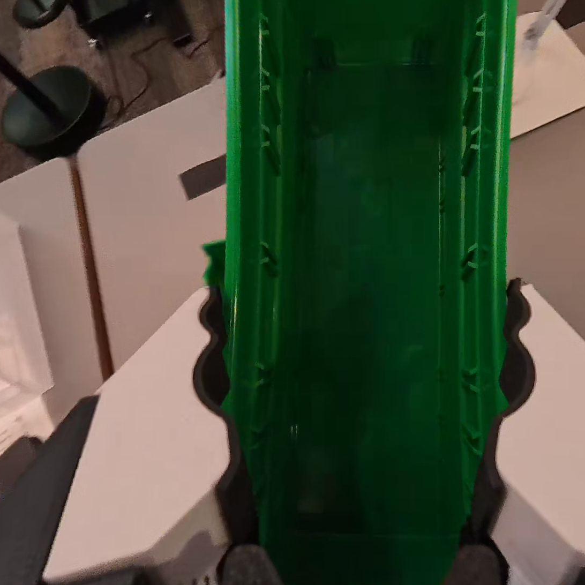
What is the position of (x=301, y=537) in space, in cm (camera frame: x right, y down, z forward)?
(0.6, 11.4, 19.3)

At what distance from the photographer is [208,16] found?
6.139ft

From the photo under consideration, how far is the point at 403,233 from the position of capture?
0.735ft

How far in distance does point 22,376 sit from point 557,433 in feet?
1.874

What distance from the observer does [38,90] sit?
5.830ft

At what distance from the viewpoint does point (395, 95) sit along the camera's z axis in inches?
9.66

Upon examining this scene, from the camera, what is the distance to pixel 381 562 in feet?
0.575

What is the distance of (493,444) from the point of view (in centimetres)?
6.9

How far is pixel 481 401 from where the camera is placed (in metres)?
0.140

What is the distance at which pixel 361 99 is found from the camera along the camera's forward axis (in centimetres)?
24.8

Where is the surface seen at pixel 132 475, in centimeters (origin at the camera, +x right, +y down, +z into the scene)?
(-2.5, 3.0, 7.4)

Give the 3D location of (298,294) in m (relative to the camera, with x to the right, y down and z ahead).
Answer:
(0.006, 0.002, 0.217)

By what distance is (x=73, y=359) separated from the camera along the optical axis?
577 millimetres
